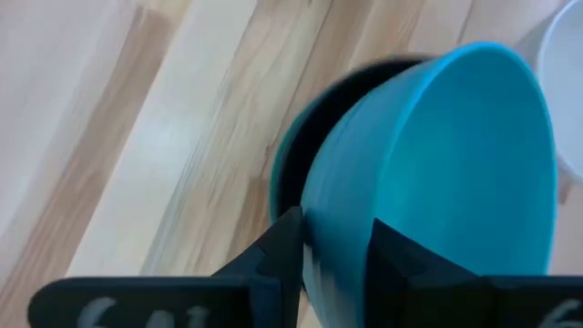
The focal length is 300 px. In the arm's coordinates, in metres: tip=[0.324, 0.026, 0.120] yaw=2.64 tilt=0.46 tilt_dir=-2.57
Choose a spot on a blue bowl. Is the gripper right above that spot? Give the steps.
Blue bowl: pixel (434, 163)
Where the gripper would land: (321, 218)
Gap right in the picture ~ 0.072 m
Gap up in the picture ~ 0.024 m
Picture right, in the arm's axes = (cos(yaw), sin(yaw)) = (cos(2.64), sin(2.64)) = (-0.877, 0.481)
Picture up, in the arm's axes = (-sin(yaw), cos(yaw)) = (-0.481, -0.877)
Move = gap right * picture right + gap up * picture up = 0.072 * (-0.877, 0.481) + 0.024 * (-0.481, -0.877) = (-0.075, 0.014) m
New position = tip + move = (0.324, 0.026) + (-0.075, 0.014) = (0.249, 0.040) m
Distance to move = sqrt((-0.075)**2 + 0.014**2) = 0.076 m
Lined up (within 0.02 m)? 0.076 >= 0.02, so no
